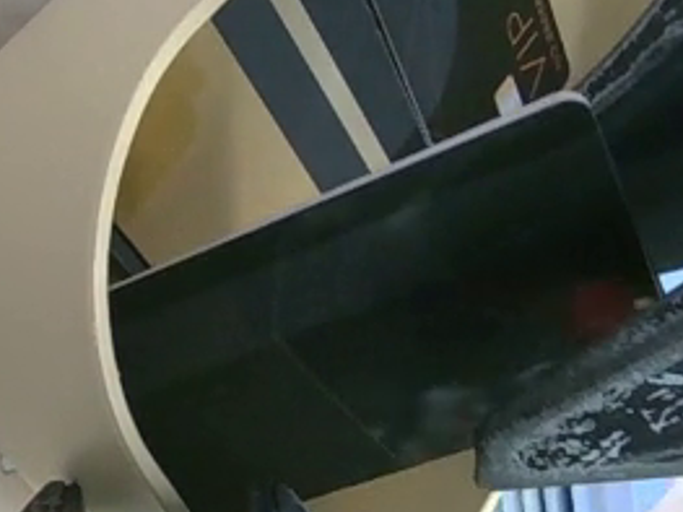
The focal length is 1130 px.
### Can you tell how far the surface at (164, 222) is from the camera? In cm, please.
17 centimeters.

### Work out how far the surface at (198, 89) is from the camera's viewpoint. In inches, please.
7 inches.

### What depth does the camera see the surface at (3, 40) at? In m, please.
0.16 meters.

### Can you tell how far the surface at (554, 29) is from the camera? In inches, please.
10 inches.

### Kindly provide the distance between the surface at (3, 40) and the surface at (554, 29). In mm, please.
142 millimeters.

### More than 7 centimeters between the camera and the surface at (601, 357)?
Yes.

